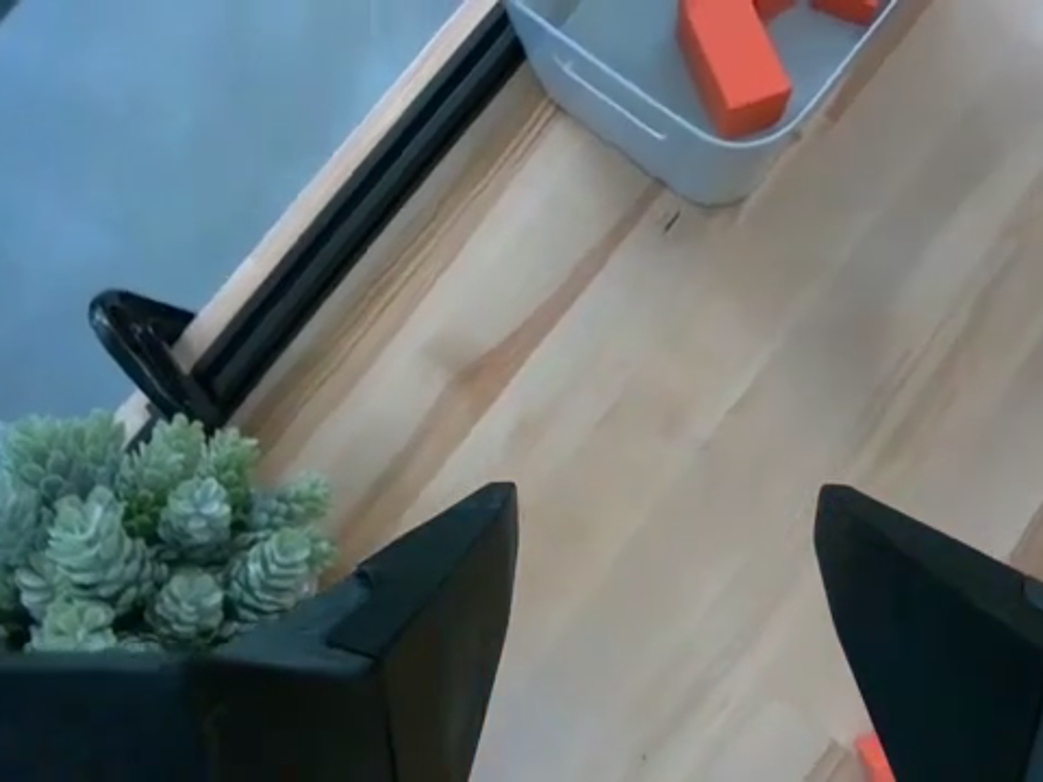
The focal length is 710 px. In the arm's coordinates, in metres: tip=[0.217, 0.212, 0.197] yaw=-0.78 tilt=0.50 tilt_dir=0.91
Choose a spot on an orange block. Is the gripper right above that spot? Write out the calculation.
Orange block: at (737, 72)
Where the gripper would land: (669, 507)
Offset right in the image ≈ 0.031 m
Offset up in the image ≈ 0.186 m
Image right, in the arm's axes = (cos(yaw), sin(yaw)) = (cos(-0.78), sin(-0.78)) = (0.711, -0.703)
Image up, in the arm's axes = (-sin(yaw), cos(yaw)) = (0.703, 0.711)
Move = offset right × image right + offset up × image up = 0.031 × (0.711, -0.703) + 0.186 × (0.703, 0.711) = (0.153, 0.110) m
New position = tip + move = (0.217, 0.212) + (0.153, 0.110) = (0.370, 0.322) m
Length of the move = √(0.153² + 0.110²) = 0.188 m
Lined up (within 0.02 m)? 0.188 ≥ 0.02, so no
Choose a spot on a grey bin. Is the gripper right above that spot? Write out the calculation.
Grey bin: at (657, 107)
Where the gripper would land: (669, 507)
Offset right in the image ≈ -0.003 m
Offset up in the image ≈ 0.149 m
Image right, in the arm's axes = (cos(yaw), sin(yaw)) = (cos(-0.78), sin(-0.78)) = (0.711, -0.703)
Image up, in the arm's axes = (-sin(yaw), cos(yaw)) = (0.703, 0.711)
Move = offset right × image right + offset up × image up = -0.003 × (0.711, -0.703) + 0.149 × (0.703, 0.711) = (0.103, 0.108) m
New position = tip + move = (0.217, 0.212) + (0.103, 0.108) = (0.320, 0.320) m
Length of the move = √(0.103² + 0.108²) = 0.149 m
Lined up (within 0.02 m)? 0.149 ≥ 0.02, so no
